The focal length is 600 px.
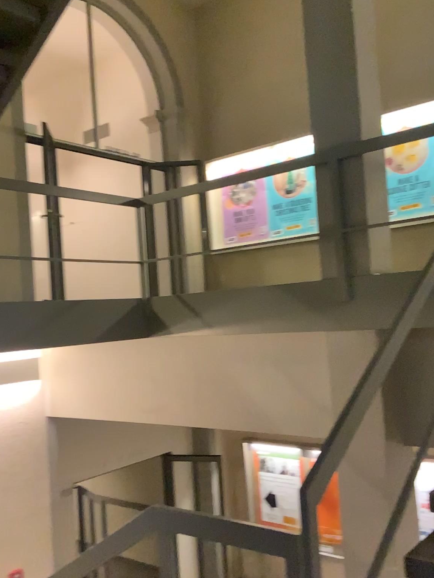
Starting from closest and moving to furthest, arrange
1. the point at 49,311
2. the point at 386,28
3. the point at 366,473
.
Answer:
the point at 366,473 < the point at 386,28 < the point at 49,311

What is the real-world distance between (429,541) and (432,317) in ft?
5.45

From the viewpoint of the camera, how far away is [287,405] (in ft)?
15.6

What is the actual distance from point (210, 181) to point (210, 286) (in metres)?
0.82

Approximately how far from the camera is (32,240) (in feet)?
14.7

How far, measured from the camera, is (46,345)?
452 centimetres

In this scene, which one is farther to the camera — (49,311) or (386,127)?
(49,311)

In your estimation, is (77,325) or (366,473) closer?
(366,473)

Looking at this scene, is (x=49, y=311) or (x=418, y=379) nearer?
(x=418, y=379)

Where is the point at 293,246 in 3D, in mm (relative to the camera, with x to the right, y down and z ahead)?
(540, -301, 4276)

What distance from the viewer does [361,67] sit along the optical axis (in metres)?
4.14

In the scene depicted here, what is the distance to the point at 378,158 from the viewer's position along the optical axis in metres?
4.08

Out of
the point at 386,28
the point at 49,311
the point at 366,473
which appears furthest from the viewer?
the point at 49,311

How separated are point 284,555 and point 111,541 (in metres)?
0.75

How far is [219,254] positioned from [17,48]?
2.30m

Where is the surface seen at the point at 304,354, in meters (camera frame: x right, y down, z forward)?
(0.66, 0.49, 4.52)

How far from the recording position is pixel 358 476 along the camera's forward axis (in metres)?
3.96

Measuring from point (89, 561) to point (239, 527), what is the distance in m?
0.70

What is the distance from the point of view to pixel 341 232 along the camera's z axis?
13.8ft

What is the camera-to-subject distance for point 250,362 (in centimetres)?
482

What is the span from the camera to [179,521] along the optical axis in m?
2.20

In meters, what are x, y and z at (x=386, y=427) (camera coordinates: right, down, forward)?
(1.17, 0.96, 4.16)

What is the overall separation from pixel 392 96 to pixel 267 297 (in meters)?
1.69
